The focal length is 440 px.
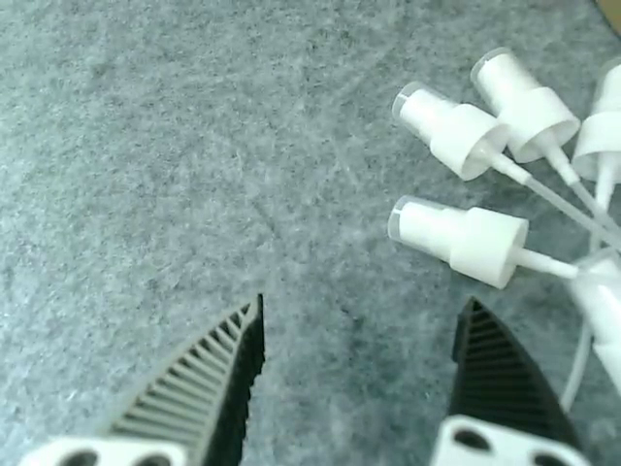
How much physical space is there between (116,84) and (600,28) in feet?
0.740

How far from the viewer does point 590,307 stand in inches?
5.49

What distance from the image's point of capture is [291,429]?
164mm

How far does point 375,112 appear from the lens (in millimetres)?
195

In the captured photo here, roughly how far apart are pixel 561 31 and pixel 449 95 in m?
0.057

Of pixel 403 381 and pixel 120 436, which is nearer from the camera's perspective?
pixel 120 436

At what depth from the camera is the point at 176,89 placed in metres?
0.215

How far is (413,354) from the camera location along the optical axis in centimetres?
16.4

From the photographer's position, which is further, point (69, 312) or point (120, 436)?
point (69, 312)

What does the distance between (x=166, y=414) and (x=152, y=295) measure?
0.111 m

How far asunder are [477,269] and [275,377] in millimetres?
85

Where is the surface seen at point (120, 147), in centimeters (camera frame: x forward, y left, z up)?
(20.9, 9.0, 4.3)

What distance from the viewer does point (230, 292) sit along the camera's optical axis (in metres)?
0.181

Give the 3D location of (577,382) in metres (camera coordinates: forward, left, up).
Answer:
(0.153, -0.093, -0.051)

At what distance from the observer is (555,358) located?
0.157m

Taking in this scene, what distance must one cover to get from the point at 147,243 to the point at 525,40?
0.189m

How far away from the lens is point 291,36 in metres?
0.214

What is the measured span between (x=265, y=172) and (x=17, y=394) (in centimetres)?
14.0

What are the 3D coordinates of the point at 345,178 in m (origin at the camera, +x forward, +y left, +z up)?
(0.188, -0.015, 0.025)

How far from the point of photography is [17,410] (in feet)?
0.593
